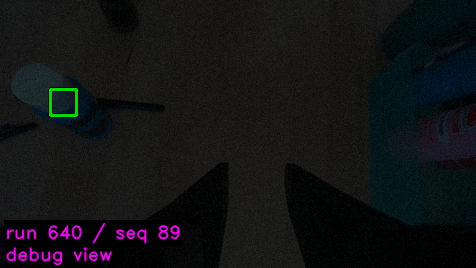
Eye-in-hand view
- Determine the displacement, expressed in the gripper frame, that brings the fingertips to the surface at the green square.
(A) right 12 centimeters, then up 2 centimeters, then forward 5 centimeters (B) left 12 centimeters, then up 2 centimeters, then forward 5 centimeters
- B
